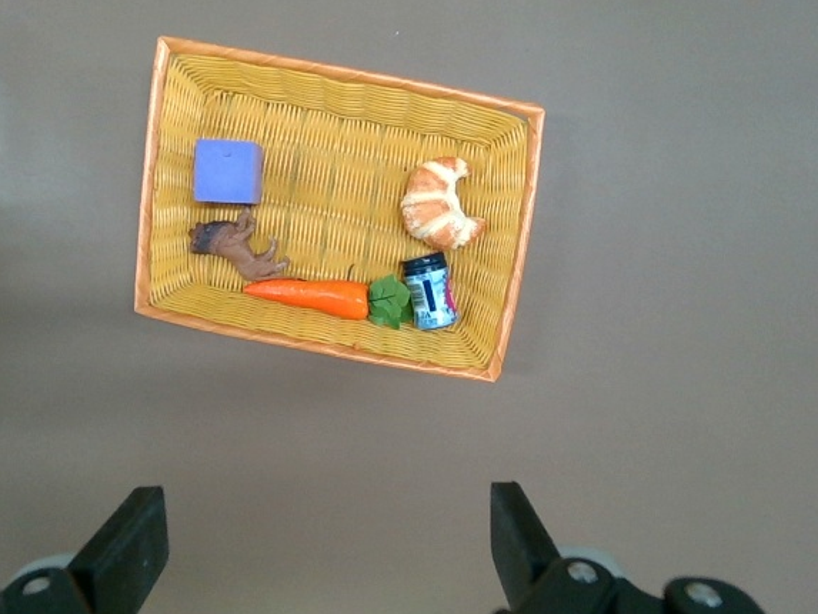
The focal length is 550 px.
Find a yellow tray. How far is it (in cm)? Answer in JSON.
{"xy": [336, 353], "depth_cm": 58.7}
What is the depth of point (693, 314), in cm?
63.1
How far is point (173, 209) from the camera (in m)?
0.595
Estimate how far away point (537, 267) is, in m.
0.629
